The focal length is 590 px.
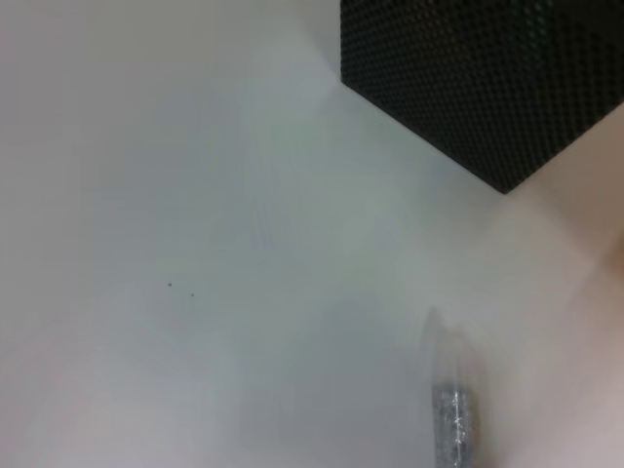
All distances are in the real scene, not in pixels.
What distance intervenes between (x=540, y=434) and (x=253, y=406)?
93 millimetres

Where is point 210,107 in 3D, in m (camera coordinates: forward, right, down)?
(0.210, -0.038, -0.045)

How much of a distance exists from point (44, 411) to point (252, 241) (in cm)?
8.9

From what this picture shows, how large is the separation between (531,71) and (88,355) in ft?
0.530

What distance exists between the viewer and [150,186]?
20.7 centimetres

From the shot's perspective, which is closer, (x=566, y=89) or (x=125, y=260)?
(x=566, y=89)

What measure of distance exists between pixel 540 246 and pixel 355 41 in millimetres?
91

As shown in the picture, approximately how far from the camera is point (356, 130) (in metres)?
0.206

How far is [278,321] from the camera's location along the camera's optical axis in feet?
0.652

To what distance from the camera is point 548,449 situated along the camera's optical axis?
0.622 ft

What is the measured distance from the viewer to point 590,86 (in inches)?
4.73

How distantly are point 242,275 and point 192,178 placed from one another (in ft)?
0.126

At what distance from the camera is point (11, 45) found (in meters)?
0.216

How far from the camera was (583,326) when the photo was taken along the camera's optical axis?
194mm

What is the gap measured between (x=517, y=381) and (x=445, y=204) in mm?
62

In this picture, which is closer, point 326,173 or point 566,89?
point 566,89

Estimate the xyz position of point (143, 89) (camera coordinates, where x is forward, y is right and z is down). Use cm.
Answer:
(21.2, -6.2, -5.2)

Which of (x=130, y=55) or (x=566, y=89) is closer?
(x=566, y=89)

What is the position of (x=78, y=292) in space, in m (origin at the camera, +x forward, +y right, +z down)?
(0.203, -0.082, 0.019)

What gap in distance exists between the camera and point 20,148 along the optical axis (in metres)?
0.211

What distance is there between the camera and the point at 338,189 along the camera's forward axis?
0.204 m
